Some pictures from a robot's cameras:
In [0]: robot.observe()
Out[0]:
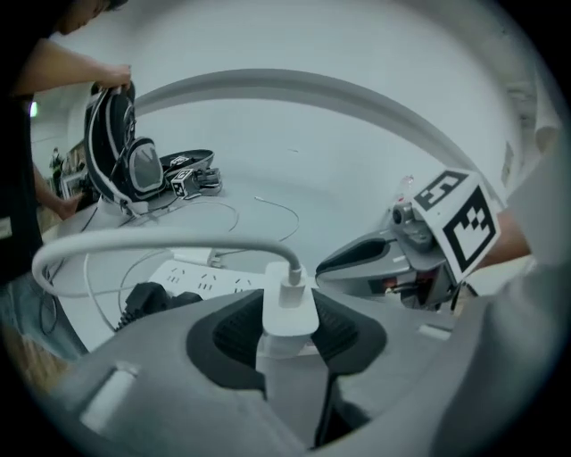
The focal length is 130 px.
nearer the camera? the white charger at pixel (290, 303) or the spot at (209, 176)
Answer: white charger at pixel (290, 303)
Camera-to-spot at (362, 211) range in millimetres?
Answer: 1017
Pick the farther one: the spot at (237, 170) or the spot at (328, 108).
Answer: spot at (237, 170)
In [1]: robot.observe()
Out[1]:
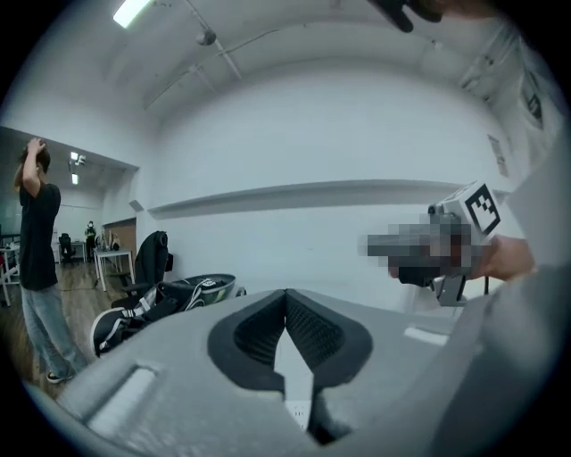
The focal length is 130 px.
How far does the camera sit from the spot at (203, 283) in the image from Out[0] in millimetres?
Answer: 135
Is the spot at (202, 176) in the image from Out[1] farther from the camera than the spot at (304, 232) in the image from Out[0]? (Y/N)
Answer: Y
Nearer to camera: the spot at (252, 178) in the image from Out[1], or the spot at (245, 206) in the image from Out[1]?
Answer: spot at (252, 178) in the image from Out[1]
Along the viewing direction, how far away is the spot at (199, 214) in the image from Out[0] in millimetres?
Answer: 335
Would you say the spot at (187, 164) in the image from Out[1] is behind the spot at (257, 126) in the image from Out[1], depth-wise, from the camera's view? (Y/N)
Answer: Y
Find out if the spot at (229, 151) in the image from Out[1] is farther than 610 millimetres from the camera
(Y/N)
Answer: Y
